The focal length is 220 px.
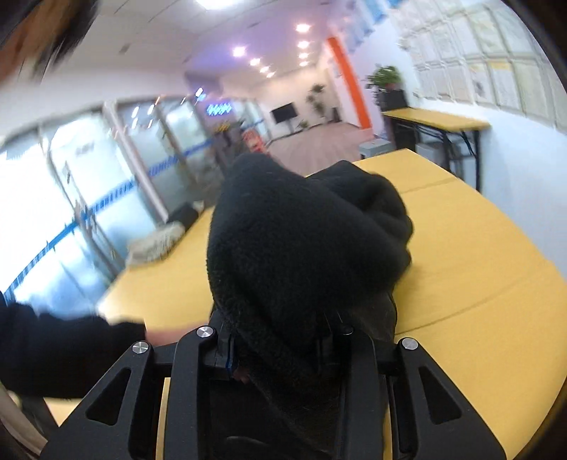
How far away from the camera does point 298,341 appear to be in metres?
0.073

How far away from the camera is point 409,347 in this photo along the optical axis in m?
0.063

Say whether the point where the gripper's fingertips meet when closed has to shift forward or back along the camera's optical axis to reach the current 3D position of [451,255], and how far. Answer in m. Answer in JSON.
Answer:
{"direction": "forward", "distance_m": 0.196}

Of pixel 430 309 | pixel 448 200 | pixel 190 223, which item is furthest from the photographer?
pixel 190 223

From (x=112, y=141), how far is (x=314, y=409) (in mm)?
3337

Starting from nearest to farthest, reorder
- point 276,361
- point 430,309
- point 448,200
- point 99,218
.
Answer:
point 276,361 < point 430,309 < point 448,200 < point 99,218

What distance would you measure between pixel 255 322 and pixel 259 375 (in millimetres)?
25

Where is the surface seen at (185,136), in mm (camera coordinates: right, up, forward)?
(-1737, 1902, 3731)

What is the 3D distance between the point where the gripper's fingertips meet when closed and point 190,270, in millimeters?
621

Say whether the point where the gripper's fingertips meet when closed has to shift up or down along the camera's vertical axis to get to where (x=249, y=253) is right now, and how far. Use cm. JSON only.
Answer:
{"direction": "up", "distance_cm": 3.0}

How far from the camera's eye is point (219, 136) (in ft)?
15.169

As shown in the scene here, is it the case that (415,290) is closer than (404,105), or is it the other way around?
(415,290)

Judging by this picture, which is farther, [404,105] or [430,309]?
[404,105]

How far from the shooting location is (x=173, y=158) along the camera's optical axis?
3.349 metres

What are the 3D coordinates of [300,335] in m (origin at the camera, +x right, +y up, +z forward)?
(0.009, -0.037, 0.073)

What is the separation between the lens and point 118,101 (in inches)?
87.65

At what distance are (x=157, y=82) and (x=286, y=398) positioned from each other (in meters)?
4.760

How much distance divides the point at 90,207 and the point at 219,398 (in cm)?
254.0

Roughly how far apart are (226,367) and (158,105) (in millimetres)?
4416

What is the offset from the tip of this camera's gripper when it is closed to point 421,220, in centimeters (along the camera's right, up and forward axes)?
(35.7, 6.8, 32.1)

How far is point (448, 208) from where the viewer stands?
0.435 metres

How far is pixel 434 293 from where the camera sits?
28.4 centimetres

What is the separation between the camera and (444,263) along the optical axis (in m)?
0.321

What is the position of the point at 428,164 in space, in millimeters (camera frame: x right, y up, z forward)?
(600, 271, 673)

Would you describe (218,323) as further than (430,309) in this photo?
No

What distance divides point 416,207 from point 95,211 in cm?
275.3

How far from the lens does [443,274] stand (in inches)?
11.98
